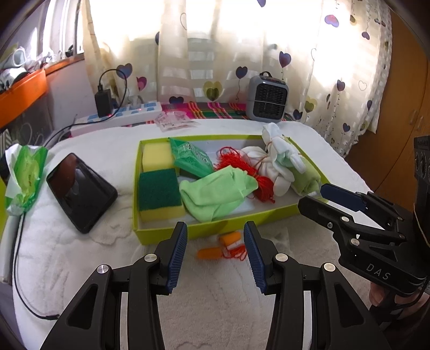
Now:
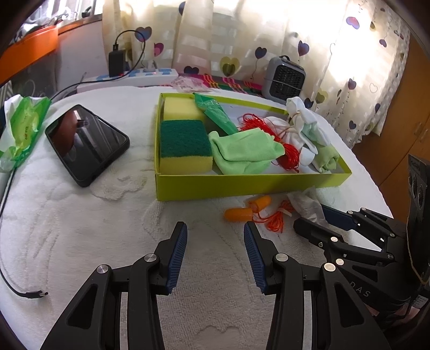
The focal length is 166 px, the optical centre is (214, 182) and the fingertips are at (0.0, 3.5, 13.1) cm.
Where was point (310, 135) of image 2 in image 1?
[286, 163]
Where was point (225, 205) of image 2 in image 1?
[198, 245]
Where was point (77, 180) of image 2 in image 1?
[78, 228]
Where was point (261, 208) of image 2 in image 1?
[231, 245]
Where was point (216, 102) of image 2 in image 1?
[188, 146]
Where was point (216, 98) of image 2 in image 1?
[191, 138]
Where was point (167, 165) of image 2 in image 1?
[145, 216]
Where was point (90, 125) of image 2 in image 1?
[83, 175]
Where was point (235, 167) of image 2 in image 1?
[204, 211]
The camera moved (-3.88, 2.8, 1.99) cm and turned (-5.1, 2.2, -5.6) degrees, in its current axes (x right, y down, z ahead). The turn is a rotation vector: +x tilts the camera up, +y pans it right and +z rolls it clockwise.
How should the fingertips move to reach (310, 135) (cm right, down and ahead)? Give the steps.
In image 1: (286, 163)
Lens distortion: too large to triangulate
Depth by eye ≈ 19.0 cm
Right of the camera ≈ 12.9 cm
Down from the camera ≈ -6.3 cm
From the fingertips = (right, down, depth) - fingertips = (12.9, -6.3, 19.0) - (0.0, 3.5, 13.1) = (12.9, -9.8, 5.9) cm
Between the fingers? no
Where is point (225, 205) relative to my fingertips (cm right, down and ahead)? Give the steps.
In image 1: (198, 245)
Lens distortion: small
Corrected for the turn = (198, 245) rotated by (5.1, -2.2, 5.6) degrees = (187, 227)
Disparity in x = 187 - 225 = -38 px
Pixels from centre = 187 - 214 = -27 px
Depth = (focal length · move right - pixels from centre · move ahead) / disparity = (166 · (-3.88) - (-27) · 1.99) / (-38) = (-644.08 - (-53.73)) / (-38) = -590.35 / (-38) = 15.5 cm
Right of the camera = (x - centre x) · depth / focal length = (225 - 214) · 15.5 / 166 = 1.0 cm
Down from the camera = (y - centre y) · depth / focal length = (205 - 182) · 15.5 / 166 = 2.1 cm
From the fingertips = (right, down, depth) - fingertips = (1.0, 2.1, 15.5) - (0.0, 3.5, 13.1) = (1.0, -1.4, 2.4) cm
Between the fingers? no
